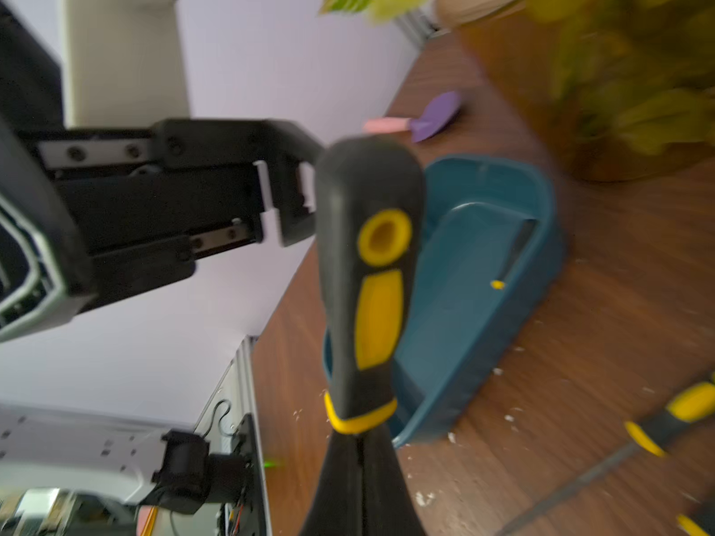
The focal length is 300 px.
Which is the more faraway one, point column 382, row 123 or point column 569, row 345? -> point column 382, row 123
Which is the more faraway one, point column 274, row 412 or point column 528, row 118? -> point column 274, row 412
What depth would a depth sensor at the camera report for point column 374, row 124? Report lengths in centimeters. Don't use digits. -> fifty-four centimetres
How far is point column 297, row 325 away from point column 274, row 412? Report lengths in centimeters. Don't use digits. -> fourteen centimetres
